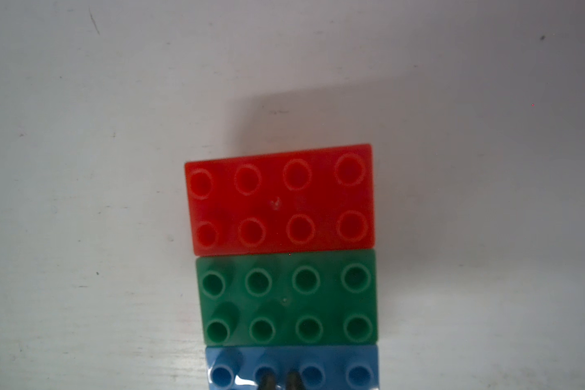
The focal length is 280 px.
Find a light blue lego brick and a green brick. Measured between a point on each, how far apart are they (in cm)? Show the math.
Light blue lego brick: at (337, 370), depth ≈ 9.6 cm
Green brick: at (283, 298), depth ≈ 9.4 cm
Difference across the image ≈ 3.0 cm
Depth difference = 9.6 - 9.4 = 0.2 cm
Straight-line distance = √(difference across the image² + depth difference²) = √(3.0² + 0.2²) = 3.0 cm
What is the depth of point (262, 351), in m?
0.099
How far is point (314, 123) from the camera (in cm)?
12.4
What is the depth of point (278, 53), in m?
0.122
